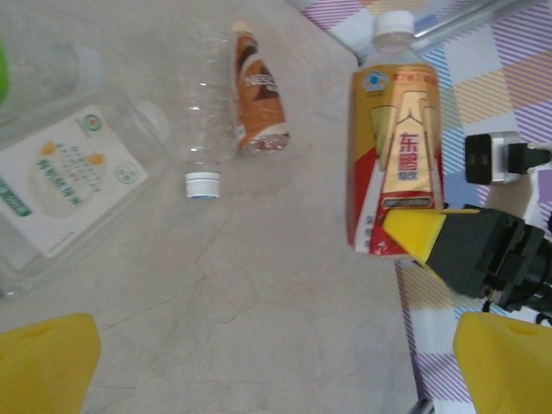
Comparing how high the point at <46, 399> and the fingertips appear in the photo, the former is lower.
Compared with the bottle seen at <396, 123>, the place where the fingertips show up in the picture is lower.
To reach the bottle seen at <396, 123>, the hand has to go right.
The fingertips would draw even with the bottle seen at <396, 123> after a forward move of 18.1cm.
